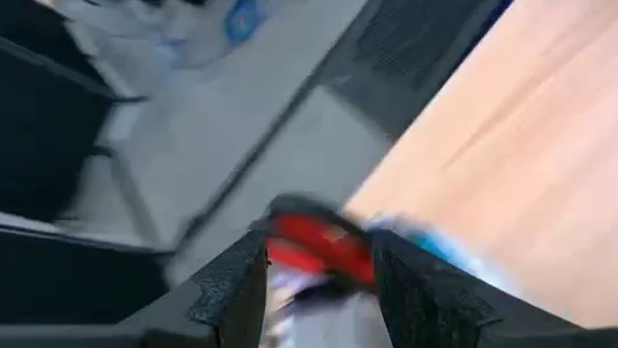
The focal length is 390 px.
depth from camera for the point at column 529, row 90 -> 30 centimetres
What's the front-to-back distance from the point at column 113, row 289 to the point at column 54, row 154, relative to the camera? -> 95 centimetres
Could you estimate how far the point at column 67, row 247 is from the camera? -> 146 centimetres
At what distance from the camera does the point at column 139, row 317 appear? -> 6 centimetres
